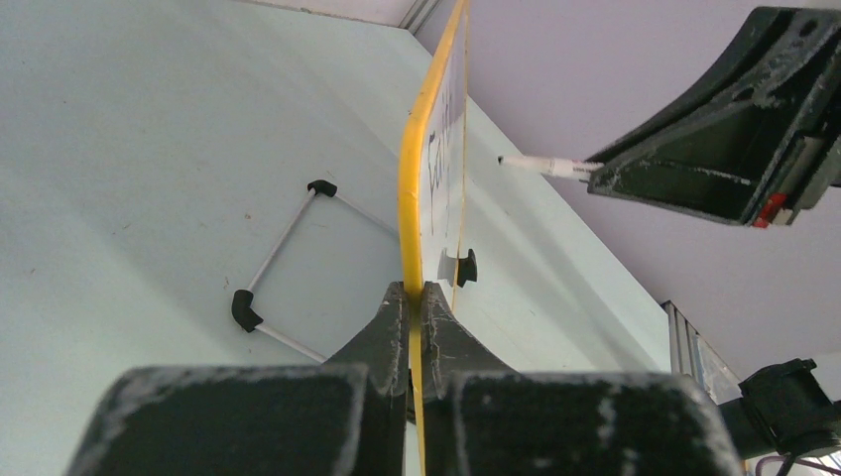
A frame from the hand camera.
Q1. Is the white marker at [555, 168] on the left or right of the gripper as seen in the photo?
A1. right

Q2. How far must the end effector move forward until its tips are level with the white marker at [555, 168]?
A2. 0.104 m

